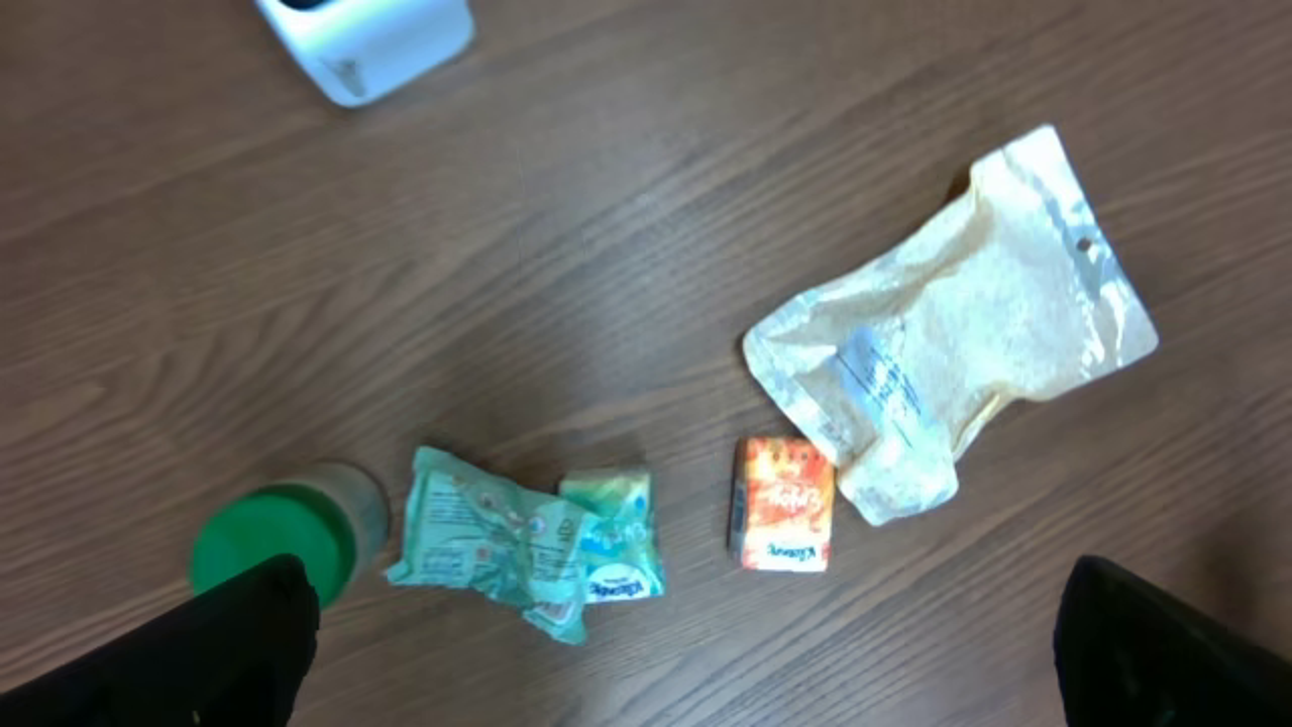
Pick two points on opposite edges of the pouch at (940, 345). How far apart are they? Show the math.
True span ~ 22.0 cm
Edges: (812, 440), (1100, 229)
Span in the image = sqrt((1100 - 812)**2 + (440 - 229)**2) = 357 px
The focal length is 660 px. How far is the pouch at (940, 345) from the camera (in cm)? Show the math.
Depth = focal length * true span / span in the image = 660 * 22.0 / 357 = 40.7 cm
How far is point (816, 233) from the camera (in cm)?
40.3
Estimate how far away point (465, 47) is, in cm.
37.7
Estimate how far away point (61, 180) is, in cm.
36.1
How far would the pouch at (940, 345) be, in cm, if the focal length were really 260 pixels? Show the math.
Depth = focal length * true span / span in the image = 260 * 22.0 / 357 = 16.0 cm
